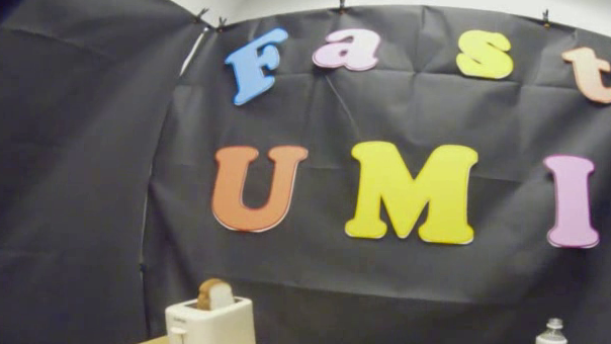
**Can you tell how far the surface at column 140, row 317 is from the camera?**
97.4 centimetres

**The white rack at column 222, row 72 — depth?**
not found

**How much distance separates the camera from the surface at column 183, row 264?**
100.5 centimetres

